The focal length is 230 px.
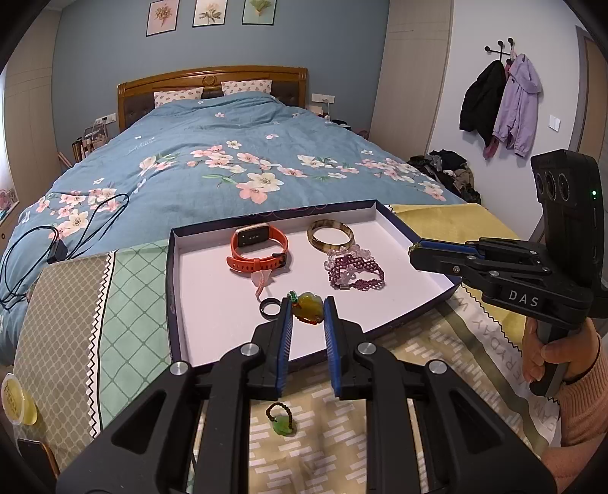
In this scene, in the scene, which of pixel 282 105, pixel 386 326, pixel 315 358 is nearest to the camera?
pixel 315 358

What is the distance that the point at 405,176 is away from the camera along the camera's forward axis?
0.812 m

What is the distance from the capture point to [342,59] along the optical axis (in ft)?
5.990

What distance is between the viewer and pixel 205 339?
0.590ft

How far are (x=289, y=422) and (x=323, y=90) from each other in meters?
2.545

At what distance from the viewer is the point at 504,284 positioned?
0.098 metres

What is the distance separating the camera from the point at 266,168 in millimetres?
643

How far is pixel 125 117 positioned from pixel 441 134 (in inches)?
109.30

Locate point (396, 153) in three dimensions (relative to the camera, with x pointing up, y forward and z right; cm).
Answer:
(93.6, 214.3, 92.4)

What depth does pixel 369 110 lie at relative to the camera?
91.13 inches

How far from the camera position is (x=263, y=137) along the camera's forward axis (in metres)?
1.018

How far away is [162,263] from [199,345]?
0.123 metres

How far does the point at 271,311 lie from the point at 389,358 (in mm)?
155

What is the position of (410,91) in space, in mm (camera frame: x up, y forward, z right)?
(1477, 1728, 999)

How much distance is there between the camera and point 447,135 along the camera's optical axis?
1526mm

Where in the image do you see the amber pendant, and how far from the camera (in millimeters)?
(309, 307), 120 millimeters

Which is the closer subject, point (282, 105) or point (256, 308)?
point (256, 308)

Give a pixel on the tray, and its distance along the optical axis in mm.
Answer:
(173, 289), 191 mm

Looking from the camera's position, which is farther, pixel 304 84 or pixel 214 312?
pixel 304 84
